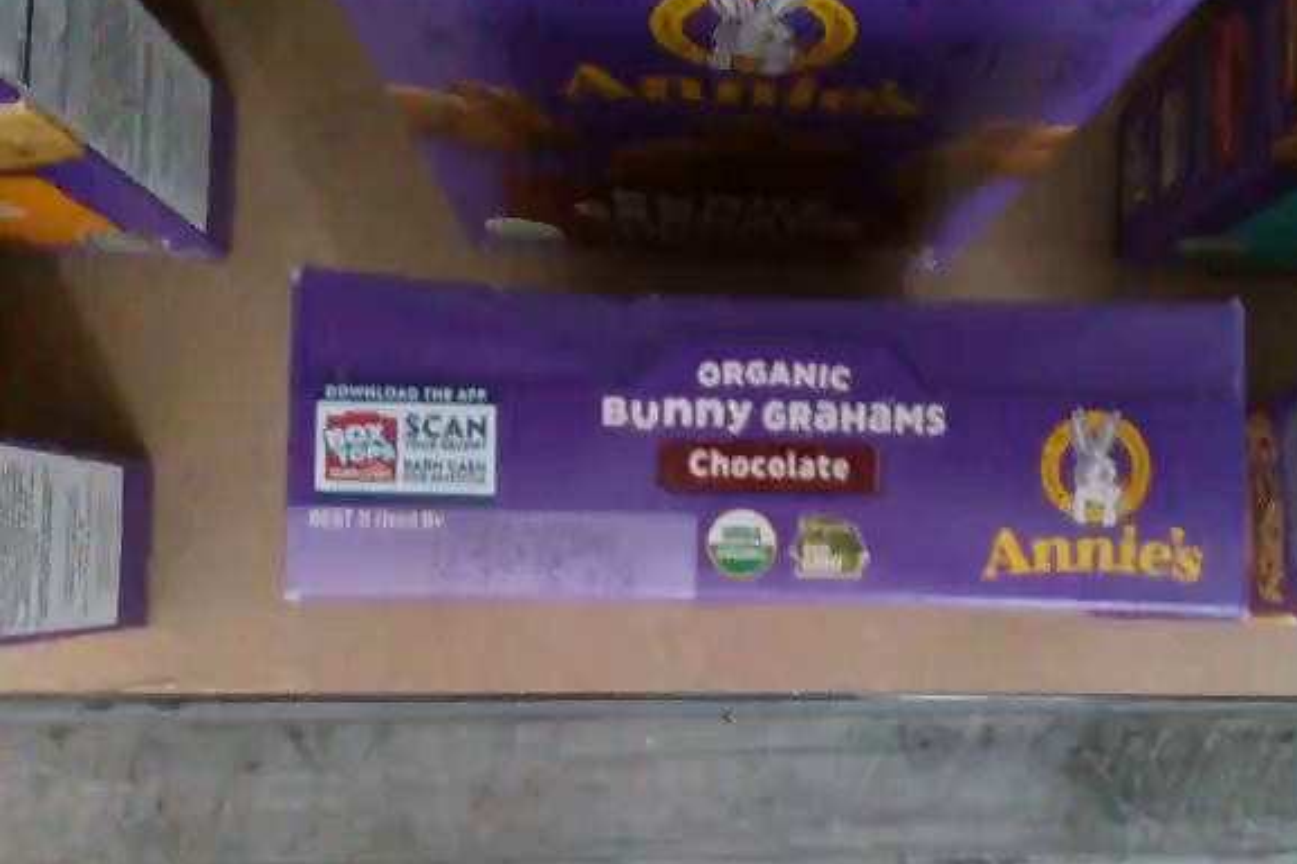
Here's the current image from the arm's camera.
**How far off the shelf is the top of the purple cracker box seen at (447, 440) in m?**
0.205 meters

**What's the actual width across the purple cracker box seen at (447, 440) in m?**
0.042 meters

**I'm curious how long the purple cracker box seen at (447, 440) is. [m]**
0.134 meters

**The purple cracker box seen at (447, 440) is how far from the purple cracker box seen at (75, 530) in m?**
0.190 meters

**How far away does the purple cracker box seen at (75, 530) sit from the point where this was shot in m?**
0.332 meters

